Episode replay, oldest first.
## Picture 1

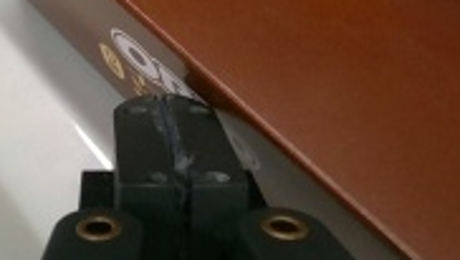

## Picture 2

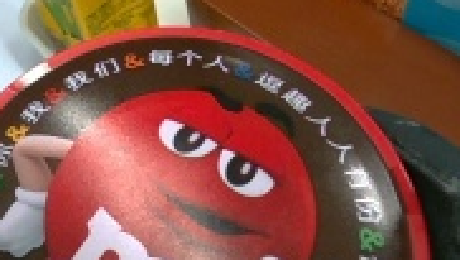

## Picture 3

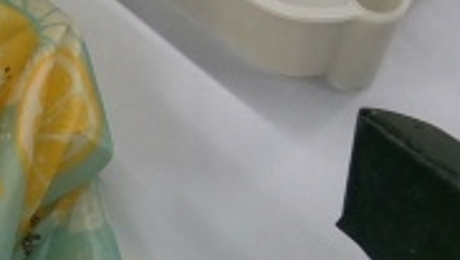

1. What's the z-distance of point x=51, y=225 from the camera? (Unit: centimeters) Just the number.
14.7
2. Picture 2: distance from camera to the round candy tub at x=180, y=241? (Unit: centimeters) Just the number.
7.3
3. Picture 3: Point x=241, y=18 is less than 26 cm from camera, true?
yes
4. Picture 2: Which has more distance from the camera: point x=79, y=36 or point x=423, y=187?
point x=79, y=36
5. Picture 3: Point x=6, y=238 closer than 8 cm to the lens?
no
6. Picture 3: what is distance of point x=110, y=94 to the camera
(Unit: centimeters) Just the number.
19.1
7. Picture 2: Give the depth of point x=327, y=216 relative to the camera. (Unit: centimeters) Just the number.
7.9
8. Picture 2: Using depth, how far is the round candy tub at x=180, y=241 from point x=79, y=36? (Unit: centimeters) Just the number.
21.4
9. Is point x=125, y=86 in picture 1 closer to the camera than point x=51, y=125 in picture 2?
no
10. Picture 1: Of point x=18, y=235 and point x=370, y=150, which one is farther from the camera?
point x=18, y=235
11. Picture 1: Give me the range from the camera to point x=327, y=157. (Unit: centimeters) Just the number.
8.1
